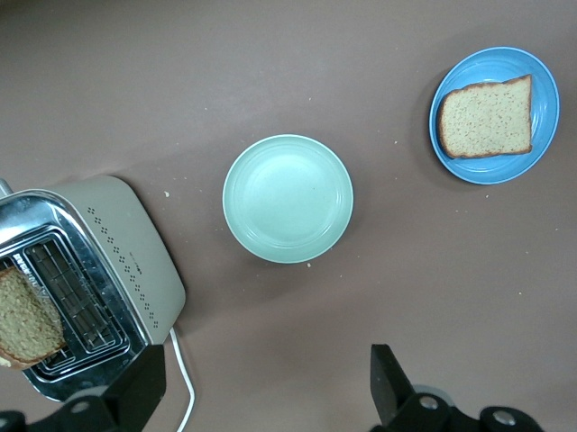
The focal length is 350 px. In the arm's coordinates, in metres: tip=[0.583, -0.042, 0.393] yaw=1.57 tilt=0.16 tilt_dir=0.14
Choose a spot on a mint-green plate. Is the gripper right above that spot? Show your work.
Mint-green plate: pixel (287, 193)
Going straight down, the gripper lands at: (278, 197)
Error right in the picture ≈ 0.013 m
Error up in the picture ≈ 0.006 m
Picture right, in the arm's axes = (cos(yaw), sin(yaw)) = (cos(1.57), sin(1.57)) = (0.001, 1.000)
Picture up, in the arm's axes = (-sin(yaw), cos(yaw)) = (-1.000, 0.001)
Move = error right × picture right + error up × picture up = 0.013 × (0.001, 1.000) + 0.006 × (-1.000, 0.001) = (-0.006, 0.013) m
New position = tip + move = (0.583, -0.042) + (-0.006, 0.013) = (0.577, -0.029) m
Distance to move = √((-0.006)² + 0.013²) = 0.014 m
Lined up (within 0.02 m)? 0.014 < 0.02, so yes
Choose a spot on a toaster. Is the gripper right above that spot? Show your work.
Toaster: pixel (85, 242)
Going straight down, the gripper lands at: (278, 197)
Error right in the picture ≈ -0.208 m
Error up in the picture ≈ -0.011 m
Picture right, in the arm's axes = (cos(yaw), sin(yaw)) = (cos(1.57), sin(1.57)) = (0.001, 1.000)
Picture up, in the arm's axes = (-sin(yaw), cos(yaw)) = (-1.000, 0.001)
Move = error right × picture right + error up × picture up = -0.208 × (0.001, 1.000) + (-0.011) × (-1.000, 0.001) = (0.011, -0.208) m
New position = tip + move = (0.583, -0.042) + (0.011, -0.208) = (0.594, -0.250) m
Distance to move = √(0.011² + (-0.208)²) = 0.208 m
Lined up (within 0.02 m)? 0.208 ≥ 0.02, so no
